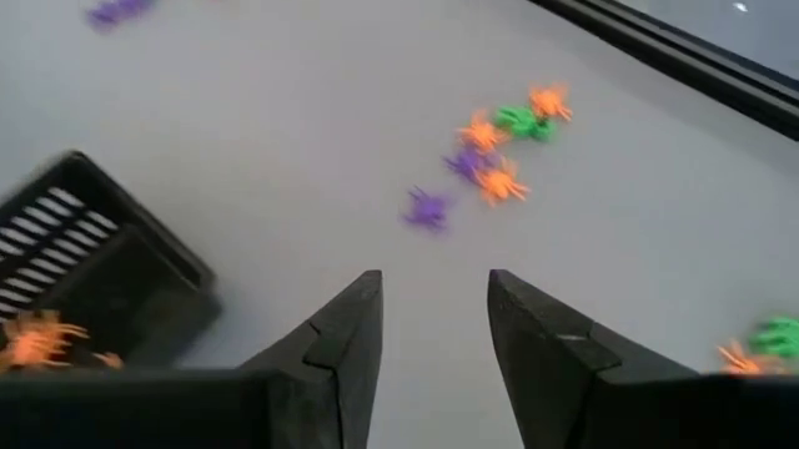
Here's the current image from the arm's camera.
Coming at the orange spider at (547,99) from the side nearest the gripper: is that from the right or left in the image?
Left.

If the orange spider at (547,99) were pushed to the right in the image, would it end up nearer the photo's centre?
No.

